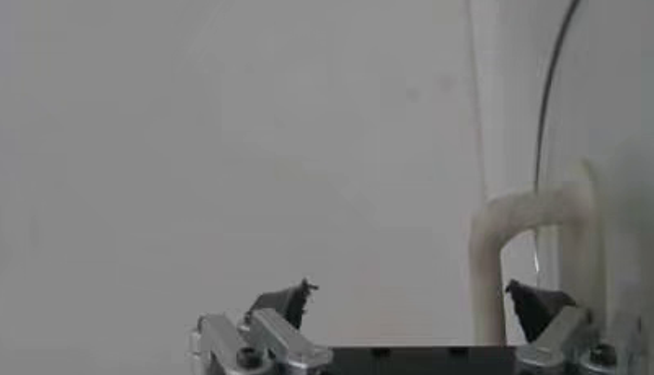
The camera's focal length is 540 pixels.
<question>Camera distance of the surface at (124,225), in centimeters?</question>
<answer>Approx. 55.0 cm.</answer>
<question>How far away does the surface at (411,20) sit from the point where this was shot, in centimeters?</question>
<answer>Approx. 52.7 cm.</answer>
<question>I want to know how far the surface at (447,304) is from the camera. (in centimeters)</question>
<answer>Approx. 53.5 cm.</answer>
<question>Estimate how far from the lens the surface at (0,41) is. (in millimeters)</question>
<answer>Approx. 551 mm.</answer>
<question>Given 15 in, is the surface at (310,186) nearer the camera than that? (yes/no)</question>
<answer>No.</answer>
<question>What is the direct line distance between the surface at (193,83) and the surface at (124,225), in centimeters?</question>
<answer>Approx. 15.5 cm.</answer>
